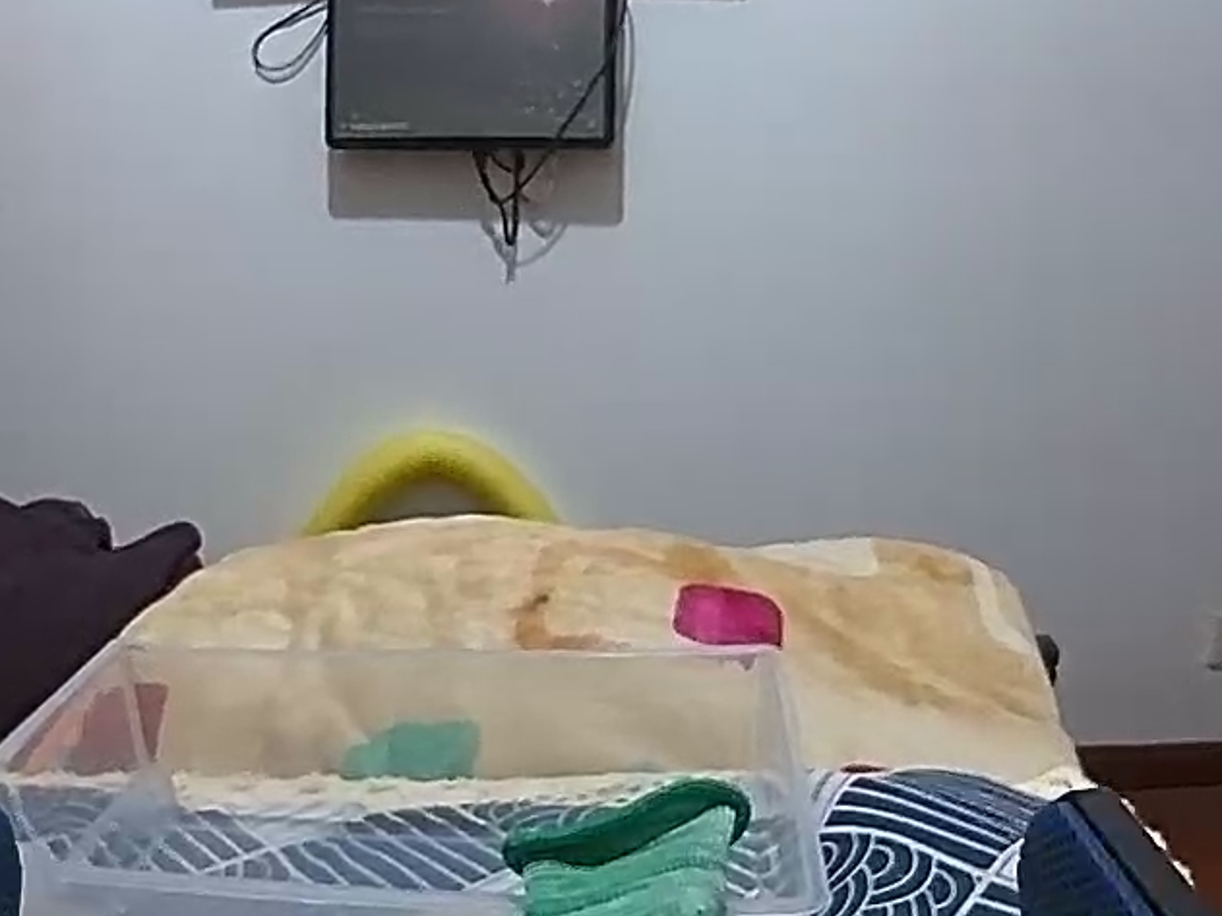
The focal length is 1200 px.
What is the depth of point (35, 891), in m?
0.29
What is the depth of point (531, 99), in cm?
152.9
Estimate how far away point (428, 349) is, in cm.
169.3
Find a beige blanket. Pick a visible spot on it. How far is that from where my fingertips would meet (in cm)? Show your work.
Where the fingertips would meet: pixel (523, 805), depth ≈ 12.9 cm
Beige blanket: pixel (907, 643), depth ≈ 87.8 cm
Forward = object depth - fingertip depth = 87.8 - 12.9 = 74.9 cm
Right of the fingertips ≈ 30.0 cm
Down from the fingertips ≈ 9.2 cm
Straight-line distance = sqrt(forward^2 + right^2 + down^2) = sqrt(74.9^2 + 30.0^2 + 9.2^2) = 81.2 cm
